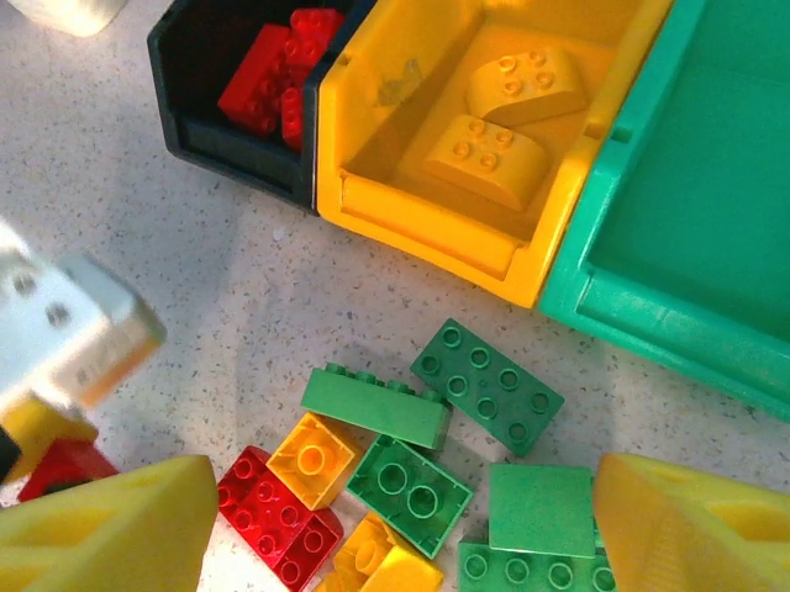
> Based on the photo, which is closer to the gripper's fingertips: the yellow bin at x=420, y=228 or the black bin at x=235, y=136?
yellow bin
> which way do i move the gripper sideways to line up with the green bin at x=691, y=210?
right
> Does a 3.2 in forward stroke of the gripper carry the fingertips past the green bin at x=691, y=210? Reply YES or NO.
NO
